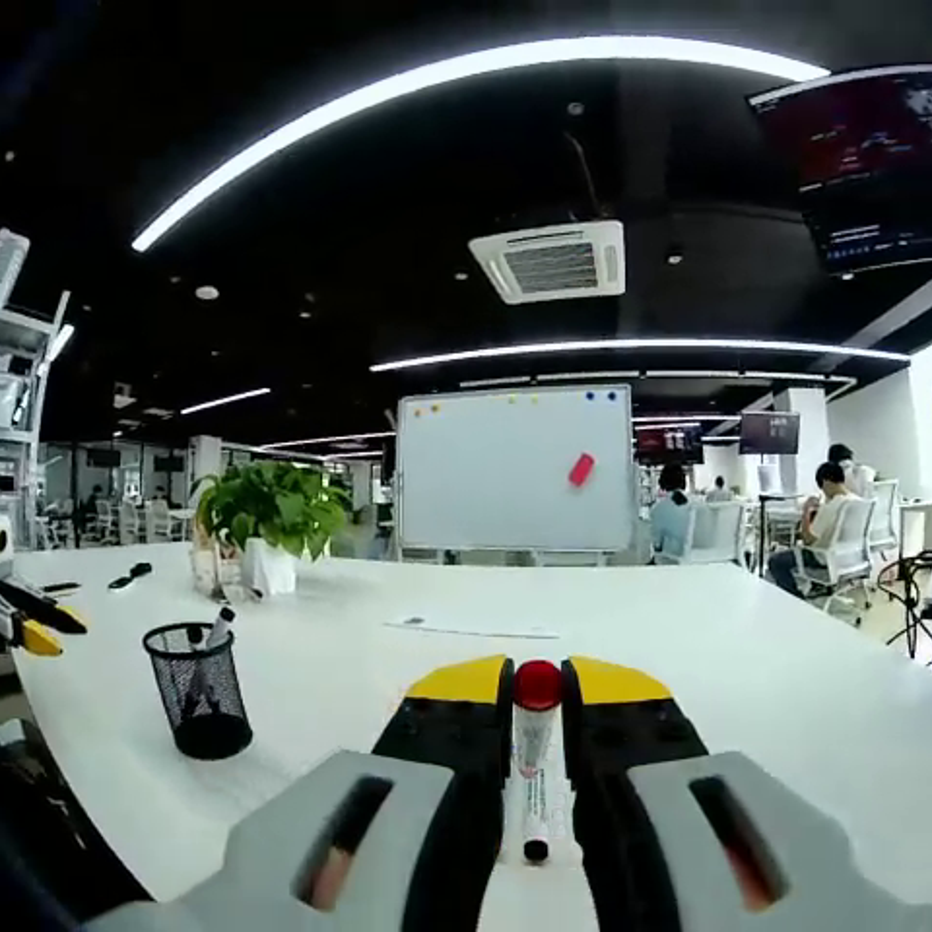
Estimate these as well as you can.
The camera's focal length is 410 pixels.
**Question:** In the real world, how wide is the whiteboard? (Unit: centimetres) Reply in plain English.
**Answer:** About 58.1 centimetres.

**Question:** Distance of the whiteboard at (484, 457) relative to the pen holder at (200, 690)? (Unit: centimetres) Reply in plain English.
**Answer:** Somewhere around 133.6 centimetres.

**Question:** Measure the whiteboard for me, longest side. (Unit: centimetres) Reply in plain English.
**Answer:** Approximately 90.1 centimetres.

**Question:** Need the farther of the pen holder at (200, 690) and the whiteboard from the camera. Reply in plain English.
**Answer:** The whiteboard is further.

